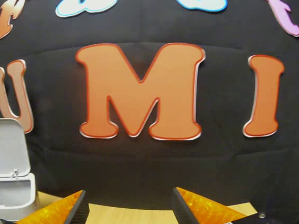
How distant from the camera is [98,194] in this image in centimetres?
50.8

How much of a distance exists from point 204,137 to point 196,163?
0.093 m

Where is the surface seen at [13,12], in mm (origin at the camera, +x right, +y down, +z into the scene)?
(-576, -535, 438)

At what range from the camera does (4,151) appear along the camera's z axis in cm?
31.9

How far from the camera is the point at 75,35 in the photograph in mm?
434

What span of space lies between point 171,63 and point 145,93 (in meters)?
0.112

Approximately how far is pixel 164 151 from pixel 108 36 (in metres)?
0.411

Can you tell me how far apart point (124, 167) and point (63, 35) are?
20.29 inches

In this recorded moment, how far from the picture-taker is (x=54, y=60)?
0.447 m

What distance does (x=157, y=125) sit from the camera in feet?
1.474

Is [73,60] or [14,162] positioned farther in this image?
[73,60]

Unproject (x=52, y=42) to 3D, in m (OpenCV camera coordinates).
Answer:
(-0.305, -0.264, 0.442)

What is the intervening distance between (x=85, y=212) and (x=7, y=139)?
379mm

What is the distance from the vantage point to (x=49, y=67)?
45.0cm

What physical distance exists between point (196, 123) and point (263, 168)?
353 mm

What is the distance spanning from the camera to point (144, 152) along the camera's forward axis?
472 mm

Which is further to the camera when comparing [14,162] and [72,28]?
[72,28]

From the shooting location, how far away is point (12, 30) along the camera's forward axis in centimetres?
44.7

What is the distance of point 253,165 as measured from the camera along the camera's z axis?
1.578 feet

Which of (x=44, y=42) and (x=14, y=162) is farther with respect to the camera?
(x=44, y=42)

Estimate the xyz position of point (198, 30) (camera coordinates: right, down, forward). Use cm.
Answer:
(14.7, -26.2, 41.7)
